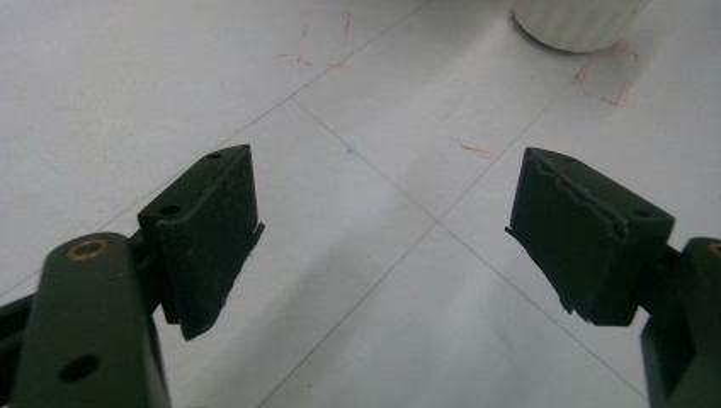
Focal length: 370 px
Input: checking depth order, pixel (560, 362) or pixel (465, 77) nearer the camera?
Output: pixel (560, 362)
Input: Seen from the camera, which is farther off, pixel (242, 158) or pixel (534, 68)?
Output: pixel (534, 68)
Input: Depth to pixel (261, 48), please. I need it in millimetres.
Output: 193
Input: how far away is pixel (713, 221) from the camera in this shot
I need it in millimetres.
Output: 157
